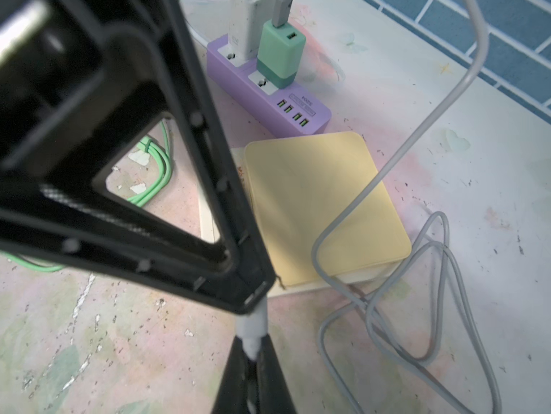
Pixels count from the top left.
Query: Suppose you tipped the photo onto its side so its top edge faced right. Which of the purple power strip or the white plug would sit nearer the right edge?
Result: the white plug
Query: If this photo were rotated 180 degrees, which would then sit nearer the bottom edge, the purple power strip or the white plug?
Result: the white plug
